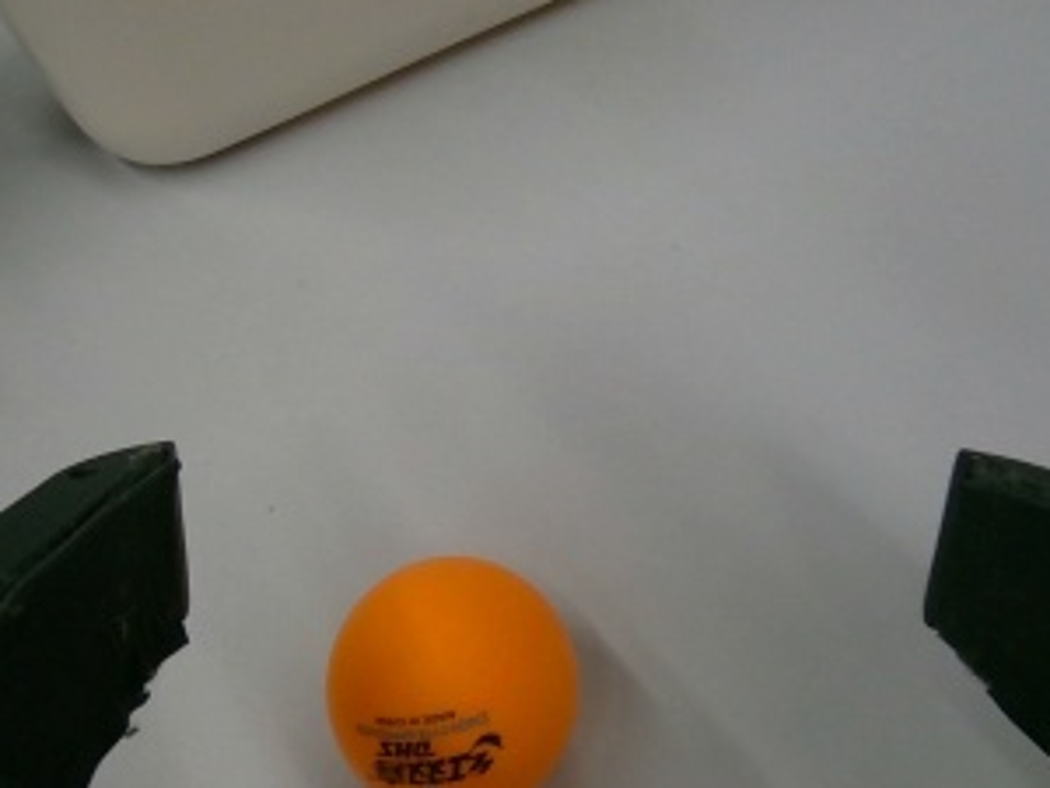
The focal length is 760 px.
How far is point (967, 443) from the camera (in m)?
0.160
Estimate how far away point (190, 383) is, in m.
0.196
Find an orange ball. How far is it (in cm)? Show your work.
Position in the image: (449, 681)
Endpoints: (363, 599), (543, 780)
Size in pixels = √((543 - 363)² + (780 - 599)²) = 255 px
Actual size ≈ 3.8 cm
Distance = focal length · actual size / size in pixels = 760 · 3.8 / 255 = 11.3 cm
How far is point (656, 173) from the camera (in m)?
0.229
